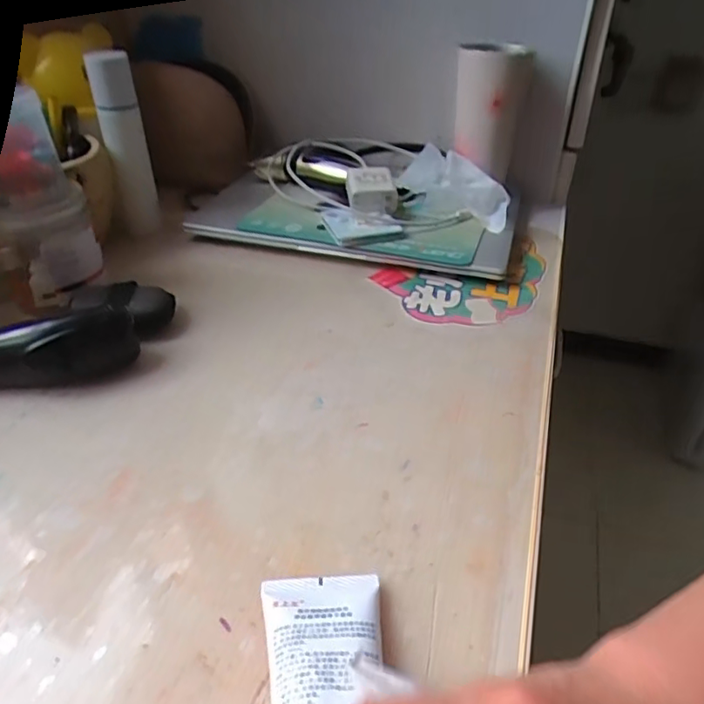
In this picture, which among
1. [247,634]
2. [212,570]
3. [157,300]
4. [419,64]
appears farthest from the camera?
[419,64]

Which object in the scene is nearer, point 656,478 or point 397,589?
point 397,589

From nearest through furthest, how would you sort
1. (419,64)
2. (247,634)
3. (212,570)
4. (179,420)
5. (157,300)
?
(247,634) → (212,570) → (179,420) → (157,300) → (419,64)

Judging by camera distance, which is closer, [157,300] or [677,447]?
[157,300]

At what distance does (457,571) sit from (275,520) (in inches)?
4.27

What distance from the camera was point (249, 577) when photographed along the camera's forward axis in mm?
307

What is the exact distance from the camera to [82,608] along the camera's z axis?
0.291 metres

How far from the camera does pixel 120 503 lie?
345mm

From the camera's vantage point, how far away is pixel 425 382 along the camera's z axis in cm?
43.8

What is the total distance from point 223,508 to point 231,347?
0.157 meters

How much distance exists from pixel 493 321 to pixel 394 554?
0.834 feet

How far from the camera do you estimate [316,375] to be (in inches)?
17.30

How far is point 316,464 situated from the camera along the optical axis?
1.213 feet

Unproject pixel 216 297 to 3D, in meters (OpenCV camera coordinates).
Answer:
(-0.124, -0.050, 0.514)

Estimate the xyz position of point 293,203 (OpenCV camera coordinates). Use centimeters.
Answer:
(-6.4, -16.2, 61.0)

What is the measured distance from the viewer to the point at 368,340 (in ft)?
1.564

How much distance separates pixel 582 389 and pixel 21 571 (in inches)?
46.63

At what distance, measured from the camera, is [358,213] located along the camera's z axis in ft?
1.867

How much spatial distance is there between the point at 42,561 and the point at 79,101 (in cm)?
43.1

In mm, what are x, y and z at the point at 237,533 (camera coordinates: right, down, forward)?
(-67, 107, 328)

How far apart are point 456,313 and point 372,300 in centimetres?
8.0

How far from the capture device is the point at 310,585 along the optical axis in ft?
0.960

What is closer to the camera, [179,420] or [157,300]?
[179,420]
